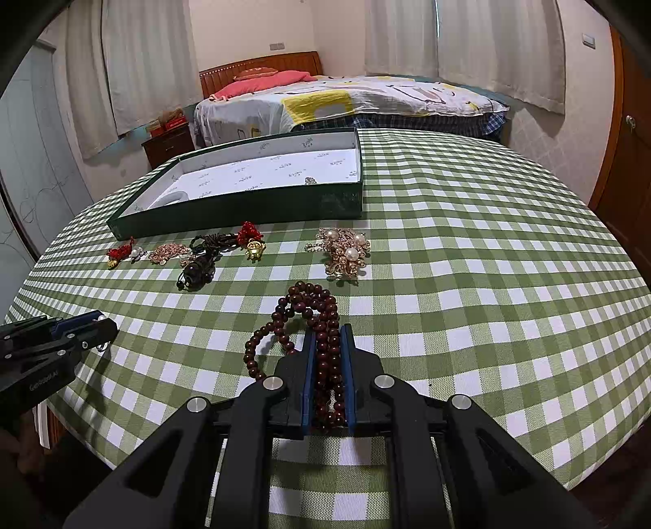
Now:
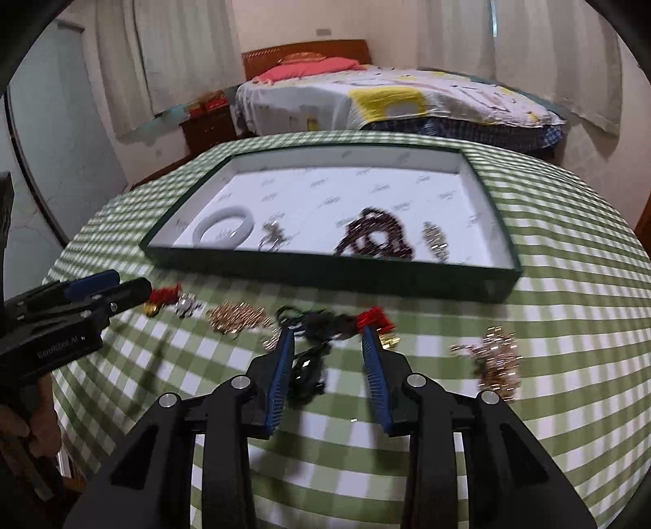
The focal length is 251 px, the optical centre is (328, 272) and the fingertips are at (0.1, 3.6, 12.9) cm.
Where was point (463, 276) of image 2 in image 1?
[318, 195]
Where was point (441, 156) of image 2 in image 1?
[338, 135]
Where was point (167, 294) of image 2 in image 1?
[124, 249]
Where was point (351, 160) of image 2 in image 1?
[267, 150]
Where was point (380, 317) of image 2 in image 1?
[250, 229]
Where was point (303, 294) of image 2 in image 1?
[211, 231]
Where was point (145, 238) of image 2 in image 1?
[110, 218]
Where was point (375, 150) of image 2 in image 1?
[286, 140]
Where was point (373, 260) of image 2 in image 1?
[246, 193]
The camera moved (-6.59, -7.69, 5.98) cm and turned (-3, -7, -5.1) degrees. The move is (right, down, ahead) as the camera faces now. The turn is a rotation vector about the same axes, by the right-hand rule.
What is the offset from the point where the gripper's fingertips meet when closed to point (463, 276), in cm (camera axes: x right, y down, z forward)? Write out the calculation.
Same point in image 1: (318, 195)
Lens distortion: too large to triangulate
Estimated depth ≈ 13.6 cm
Right of the camera ≈ 8.2 cm
Down from the camera ≈ 0.3 cm
Offset = (right, down, depth) - fingertips = (8.2, 0.3, 13.6) - (0.1, 3.6, 12.9) = (8.1, -3.3, 0.7) cm
Would the fingertips close on that exact spot? no
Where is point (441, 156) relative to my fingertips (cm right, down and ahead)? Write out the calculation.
Same point in image 1: (338, 135)
Lens distortion: too large to triangulate
Estimated depth ≈ 26.7 cm
Right of the camera ≈ 14.2 cm
Down from the camera ≈ -14.6 cm
Offset = (right, down, depth) - fingertips = (14.2, -14.6, 26.7) - (0.1, 3.6, 12.9) = (14.1, -18.2, 13.8) cm
Would the fingertips close on that exact spot? no
